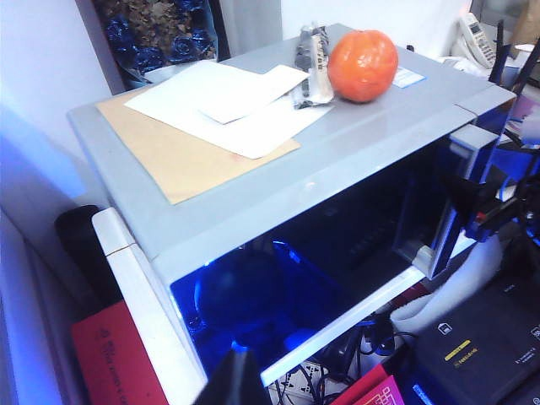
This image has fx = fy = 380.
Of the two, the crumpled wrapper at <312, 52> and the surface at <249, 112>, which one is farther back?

I think the crumpled wrapper at <312, 52>.

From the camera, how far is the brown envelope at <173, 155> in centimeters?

It's 39.1 cm away.

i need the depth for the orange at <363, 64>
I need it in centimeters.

Roughly 40.2 cm.

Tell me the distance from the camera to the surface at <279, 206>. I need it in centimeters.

Approximately 33.4 cm.

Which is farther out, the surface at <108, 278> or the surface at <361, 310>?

Probably the surface at <108, 278>.

